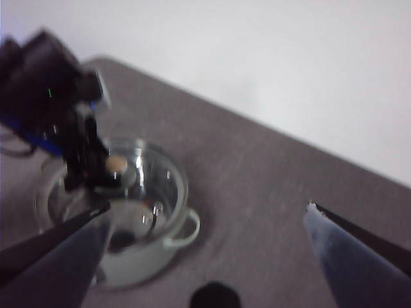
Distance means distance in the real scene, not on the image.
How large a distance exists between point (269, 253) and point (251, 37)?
53.7 cm

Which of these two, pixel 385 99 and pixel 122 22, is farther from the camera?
pixel 122 22

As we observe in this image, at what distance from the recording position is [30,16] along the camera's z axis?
1139mm

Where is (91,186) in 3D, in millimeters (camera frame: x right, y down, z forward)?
(-176, 49, 430)

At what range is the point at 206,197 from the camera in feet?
2.177

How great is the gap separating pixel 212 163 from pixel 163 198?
21.8 centimetres

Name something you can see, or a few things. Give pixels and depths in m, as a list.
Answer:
- pot (151, 257): 0.441 m

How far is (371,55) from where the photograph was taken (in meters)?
0.650

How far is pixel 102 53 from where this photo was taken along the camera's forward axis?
1.069m

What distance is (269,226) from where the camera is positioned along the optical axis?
0.633 m

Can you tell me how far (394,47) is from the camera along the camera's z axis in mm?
620

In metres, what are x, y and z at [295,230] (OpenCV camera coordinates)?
(0.186, 0.170, 0.636)

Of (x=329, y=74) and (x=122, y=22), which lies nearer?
(x=329, y=74)

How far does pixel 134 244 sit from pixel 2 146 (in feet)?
1.594

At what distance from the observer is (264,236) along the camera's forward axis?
0.612 m

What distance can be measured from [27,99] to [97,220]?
0.861 feet

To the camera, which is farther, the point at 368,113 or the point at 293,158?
the point at 293,158

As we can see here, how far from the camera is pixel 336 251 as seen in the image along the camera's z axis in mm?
107
